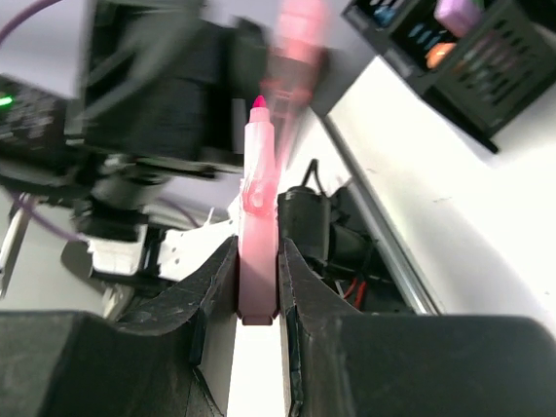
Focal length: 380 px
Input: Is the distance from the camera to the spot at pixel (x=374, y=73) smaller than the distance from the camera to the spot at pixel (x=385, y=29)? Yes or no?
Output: No.
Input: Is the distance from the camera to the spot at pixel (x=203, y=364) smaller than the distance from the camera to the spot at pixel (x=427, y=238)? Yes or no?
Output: Yes.
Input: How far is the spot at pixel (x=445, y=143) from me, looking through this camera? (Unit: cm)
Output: 42.3 centimetres, roughly.
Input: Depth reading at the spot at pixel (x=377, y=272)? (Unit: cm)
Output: 43.9 centimetres from the camera.
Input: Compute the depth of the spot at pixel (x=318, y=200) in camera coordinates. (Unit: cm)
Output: Somewhere near 38.9 centimetres.
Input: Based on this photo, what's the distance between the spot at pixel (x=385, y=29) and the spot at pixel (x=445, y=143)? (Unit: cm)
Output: Just about 14.5 centimetres.
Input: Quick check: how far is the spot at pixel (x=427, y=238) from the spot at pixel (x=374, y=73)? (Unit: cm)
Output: Approximately 27.1 centimetres.
